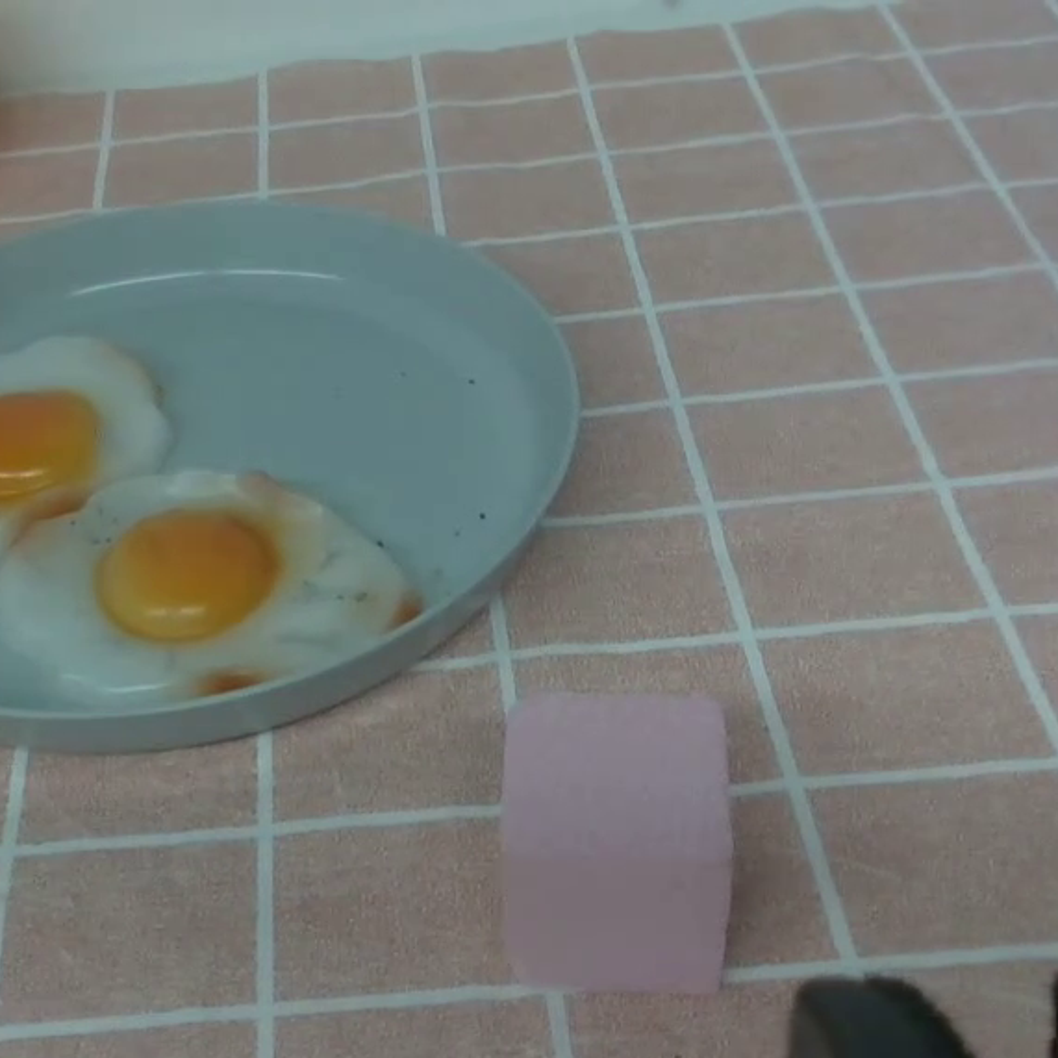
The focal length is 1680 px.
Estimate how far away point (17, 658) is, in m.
0.343
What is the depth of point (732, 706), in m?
0.314
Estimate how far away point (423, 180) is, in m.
0.470
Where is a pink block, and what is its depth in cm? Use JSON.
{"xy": [612, 756], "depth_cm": 26.8}
